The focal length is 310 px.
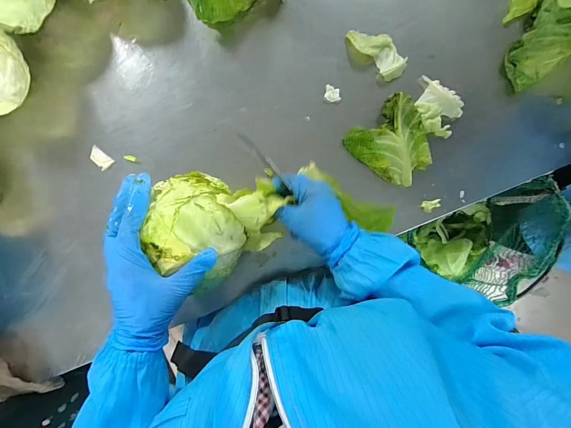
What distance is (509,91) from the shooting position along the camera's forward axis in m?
0.439

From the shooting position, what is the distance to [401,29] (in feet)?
1.464

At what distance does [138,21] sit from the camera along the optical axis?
449 millimetres

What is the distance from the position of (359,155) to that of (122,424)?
40.2 cm

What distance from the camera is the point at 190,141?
1.472 feet

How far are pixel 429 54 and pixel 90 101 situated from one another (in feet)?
1.643

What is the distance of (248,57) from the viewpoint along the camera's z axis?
17.55 inches

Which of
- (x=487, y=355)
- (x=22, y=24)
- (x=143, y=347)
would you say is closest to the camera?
(x=487, y=355)

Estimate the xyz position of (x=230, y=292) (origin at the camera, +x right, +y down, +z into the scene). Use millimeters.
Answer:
(-82, 117, 459)

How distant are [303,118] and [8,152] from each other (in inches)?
17.52

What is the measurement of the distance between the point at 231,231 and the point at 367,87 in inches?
11.14

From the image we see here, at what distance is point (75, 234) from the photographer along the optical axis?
0.468m

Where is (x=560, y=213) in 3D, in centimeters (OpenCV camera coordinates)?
(49.9, -0.1, 55.8)

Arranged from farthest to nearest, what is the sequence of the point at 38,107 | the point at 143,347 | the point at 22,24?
1. the point at 38,107
2. the point at 22,24
3. the point at 143,347

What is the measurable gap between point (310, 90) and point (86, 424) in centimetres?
46.1

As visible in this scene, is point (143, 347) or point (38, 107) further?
point (38, 107)

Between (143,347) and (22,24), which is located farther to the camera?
(22,24)

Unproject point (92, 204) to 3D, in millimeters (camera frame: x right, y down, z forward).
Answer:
(-289, -15, 460)

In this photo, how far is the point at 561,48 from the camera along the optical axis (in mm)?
413

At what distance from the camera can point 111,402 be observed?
278mm

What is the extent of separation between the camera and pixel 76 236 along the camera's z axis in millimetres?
468

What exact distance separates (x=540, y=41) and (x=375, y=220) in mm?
329
